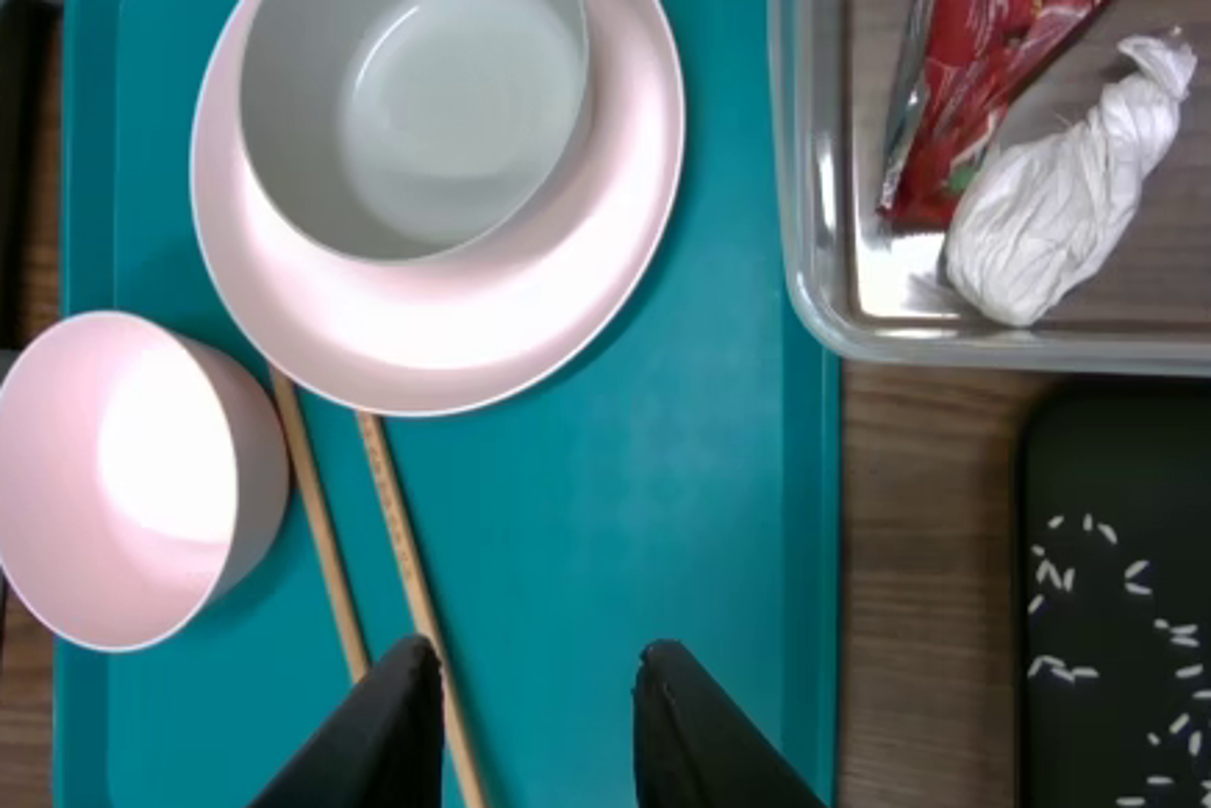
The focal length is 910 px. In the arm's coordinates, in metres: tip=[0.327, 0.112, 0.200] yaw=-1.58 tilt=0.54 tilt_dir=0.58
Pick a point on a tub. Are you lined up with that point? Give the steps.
Tub: at (806, 140)
Going straight down, the gripper lands at: (739, 475)
Gap right in the picture ≈ 0.024 m
Gap up in the picture ≈ 0.083 m
Picture right, in the arm's axes = (cos(yaw), sin(yaw)) = (cos(-1.58), sin(-1.58)) = (-0.009, -1.000)
Picture up, in the arm's axes = (-sin(yaw), cos(yaw)) = (1.000, -0.009)
Move = gap right × picture right + gap up × picture up = 0.024 × (-0.009, -1.000) + 0.083 × (1.000, -0.009) = (0.083, -0.025) m
New position = tip + move = (0.327, 0.112) + (0.083, -0.025) = (0.410, 0.087) m
Length of the move = √(0.083² + (-0.025)²) = 0.087 m
Lined up (within 0.02 m)? 0.087 ≥ 0.02, so no
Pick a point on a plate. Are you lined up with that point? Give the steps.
Plate: at (484, 337)
Going straight down, the gripper lands at: (739, 475)
Gap right in the picture ≈ -0.085 m
Gap up in the picture ≈ 0.045 m
Picture right, in the arm's axes = (cos(yaw), sin(yaw)) = (cos(-1.58), sin(-1.58)) = (-0.009, -1.000)
Picture up, in the arm's axes = (-sin(yaw), cos(yaw)) = (1.000, -0.009)
Move = gap right × picture right + gap up × picture up = -0.085 × (-0.009, -1.000) + 0.045 × (1.000, -0.009) = (0.046, 0.085) m
New position = tip + move = (0.327, 0.112) + (0.046, 0.085) = (0.373, 0.197) m
Length of the move = √(0.046² + 0.085²) = 0.097 m
Lined up (within 0.02 m)? 0.097 ≥ 0.02, so no
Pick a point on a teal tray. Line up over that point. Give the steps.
Teal tray: at (734, 587)
Going straight down, the gripper lands at: (739, 475)
Gap right in the picture ≈ -0.001 m
Gap up in the picture ≈ -0.036 m
Picture right, in the arm's axes = (cos(yaw), sin(yaw)) = (cos(-1.58), sin(-1.58)) = (-0.009, -1.000)
Picture up, in the arm's axes = (-sin(yaw), cos(yaw)) = (1.000, -0.009)
Move = gap right × picture right + gap up × picture up = -0.001 × (-0.009, -1.000) + (-0.036) × (1.000, -0.009) = (-0.036, 0.001) m
New position = tip + move = (0.327, 0.112) + (-0.036, 0.001) = (0.291, 0.113) m
Length of the move = √((-0.036)² + 0.001²) = 0.036 m
Lined up before the move (within 0.02 m)? 0.036 ≥ 0.02, so no
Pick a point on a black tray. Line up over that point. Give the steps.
Black tray: at (1123, 501)
Going straight down, the gripper lands at: (739, 475)
Gap right in the picture ≈ 0.107 m
Gap up in the picture ≈ -0.002 m
Picture right, in the arm's axes = (cos(yaw), sin(yaw)) = (cos(-1.58), sin(-1.58)) = (-0.009, -1.000)
Picture up, in the arm's axes = (-sin(yaw), cos(yaw)) = (1.000, -0.009)
Move = gap right × picture right + gap up × picture up = 0.107 × (-0.009, -1.000) + (-0.002) × (1.000, -0.009) = (-0.003, -0.107) m
New position = tip + move = (0.327, 0.112) + (-0.003, -0.107) = (0.324, 0.005) m
Length of the move = √((-0.003)² + (-0.107)²) = 0.107 m
Lined up before the move (within 0.02 m)? 0.107 ≥ 0.02, so no
